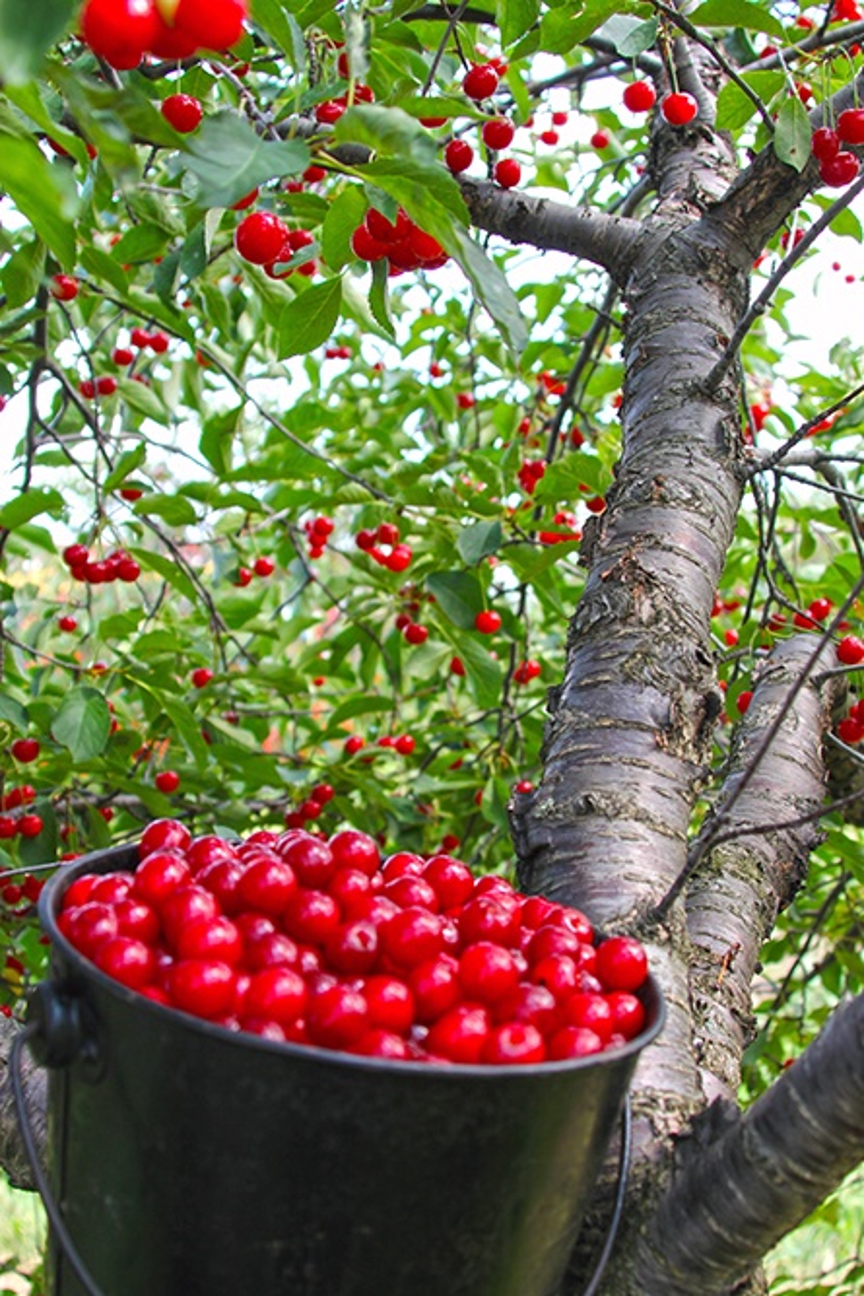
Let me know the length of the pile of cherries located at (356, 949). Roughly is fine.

22 cm

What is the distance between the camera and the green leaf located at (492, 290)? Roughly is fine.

69 cm

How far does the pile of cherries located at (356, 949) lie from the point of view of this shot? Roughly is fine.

70 cm

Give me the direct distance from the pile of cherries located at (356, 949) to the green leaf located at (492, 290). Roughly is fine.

25 cm

